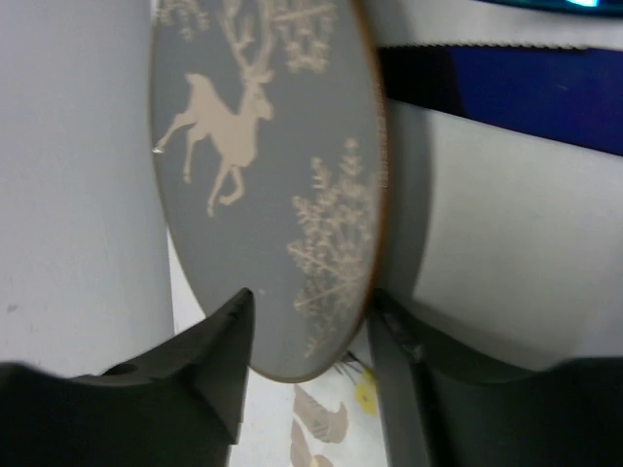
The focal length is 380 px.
Prompt: How far away from the viewer does pixel (313, 302) sit?
Response: Maybe 164mm.

Prompt: Tell me the distance from the viewpoint to pixel (204, 163).
Response: I'd estimate 236mm.

Prompt: Based on this photo, what's the distance between pixel (313, 302) and pixel (338, 191)?
Response: About 52mm apart.

Prompt: What's the camera depth reading for pixel (167, 300)?
Response: Depth: 464mm.

Prompt: When you look at this photo, can you tell me which of the two, pixel (338, 191) or pixel (380, 431), is positioned farther away from the camera that took it?
Response: pixel (380, 431)

Prompt: Compared with pixel (351, 122), is pixel (489, 155) closer to the camera?
Response: yes

Prompt: Next, the distance between pixel (489, 155) and pixel (204, 163).
Response: Best guess: 176mm.

